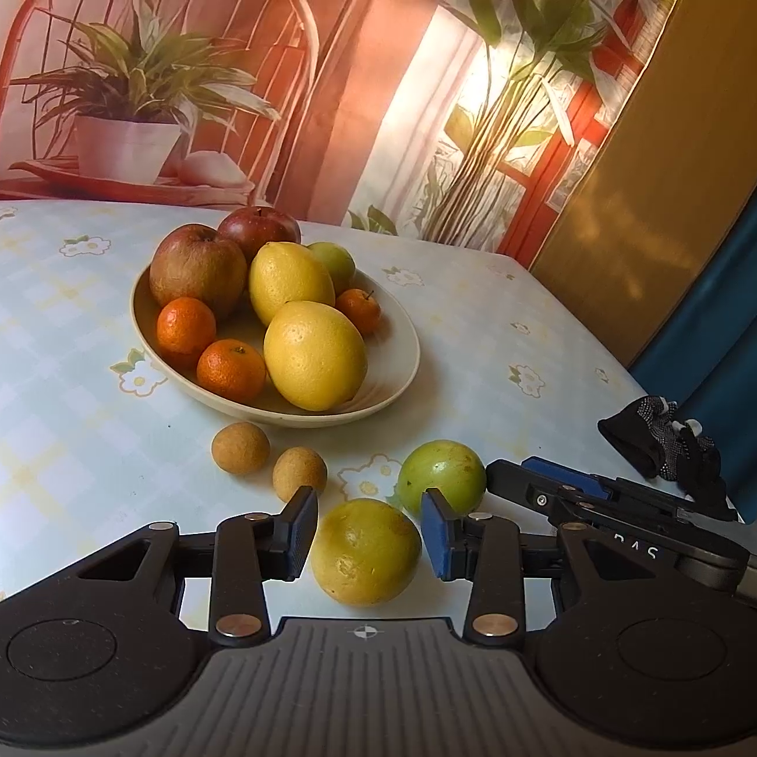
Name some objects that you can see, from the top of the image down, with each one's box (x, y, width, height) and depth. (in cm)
- red apple: [217, 206, 84, 56], 27.4 cm
- red apple: [149, 224, 99, 98], 23.2 cm
- yellow-green round fruit: [248, 242, 87, 84], 25.2 cm
- green apple: [307, 242, 49, 54], 31.1 cm
- cream ceramic bowl: [130, 267, 290, 161], 30.6 cm
- yellow-green round fruit: [263, 302, 104, 109], 21.7 cm
- black fabric glove: [598, 395, 138, 126], 34.8 cm
- small brown round fruit: [211, 422, 59, 53], 19.6 cm
- green apple: [395, 440, 92, 78], 19.4 cm
- small brown round fruit: [272, 447, 56, 56], 19.7 cm
- yellow-green round fruit: [310, 498, 111, 108], 15.7 cm

